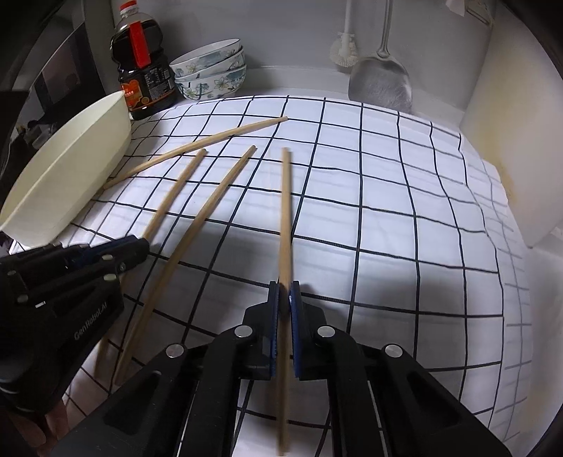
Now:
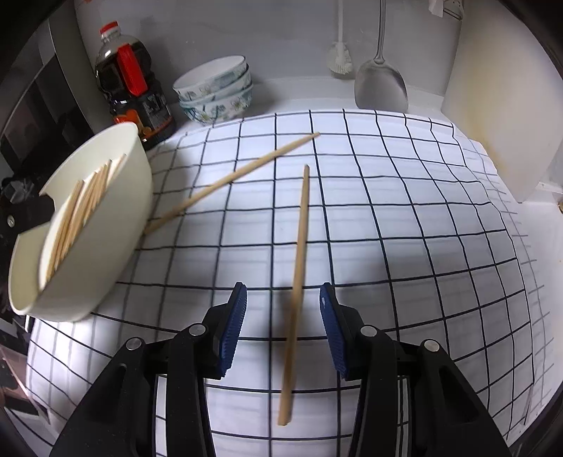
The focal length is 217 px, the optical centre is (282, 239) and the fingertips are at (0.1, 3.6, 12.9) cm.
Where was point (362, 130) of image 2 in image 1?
[339, 121]
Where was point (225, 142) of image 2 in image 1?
[197, 118]
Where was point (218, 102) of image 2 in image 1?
[202, 80]
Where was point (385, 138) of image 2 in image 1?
[364, 133]
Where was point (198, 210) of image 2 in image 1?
[145, 174]
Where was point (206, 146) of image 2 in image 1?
[181, 119]
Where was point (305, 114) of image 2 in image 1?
[282, 98]
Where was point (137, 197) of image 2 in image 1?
[101, 155]
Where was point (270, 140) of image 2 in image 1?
[236, 120]
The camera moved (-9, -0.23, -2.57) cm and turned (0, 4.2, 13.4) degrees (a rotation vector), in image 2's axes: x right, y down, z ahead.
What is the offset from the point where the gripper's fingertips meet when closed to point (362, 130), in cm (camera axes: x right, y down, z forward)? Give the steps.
In image 1: (339, 121)
Lens distortion: too large to triangulate
Depth by eye ≈ 24.9 cm
Right of the camera ≈ 10.7 cm
Down from the camera ≈ -14.6 cm
Offset = (right, down, depth) - fingertips = (10.7, -14.6, 24.9) - (0.1, 3.6, 12.9) = (10.6, -18.2, 12.0) cm
Between the fingers? no
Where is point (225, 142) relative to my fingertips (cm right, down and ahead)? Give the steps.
In image 1: (197, 118)
Lens distortion: too large to triangulate
Depth by eye ≈ 25.6 cm
Right of the camera ≈ -7.5 cm
Down from the camera ≈ -12.6 cm
Offset = (right, down, depth) - fingertips = (-7.5, -12.6, 25.6) - (0.1, 3.6, 12.9) = (-7.6, -16.2, 12.7) cm
Between the fingers? no
